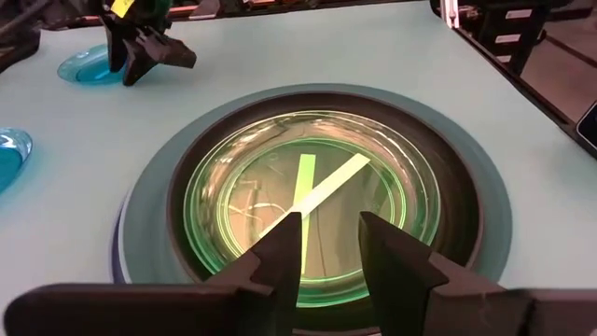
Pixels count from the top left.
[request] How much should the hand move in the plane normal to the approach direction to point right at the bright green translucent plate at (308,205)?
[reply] left 0.6 cm; down 3.4 cm
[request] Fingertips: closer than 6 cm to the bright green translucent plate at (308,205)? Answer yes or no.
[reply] no
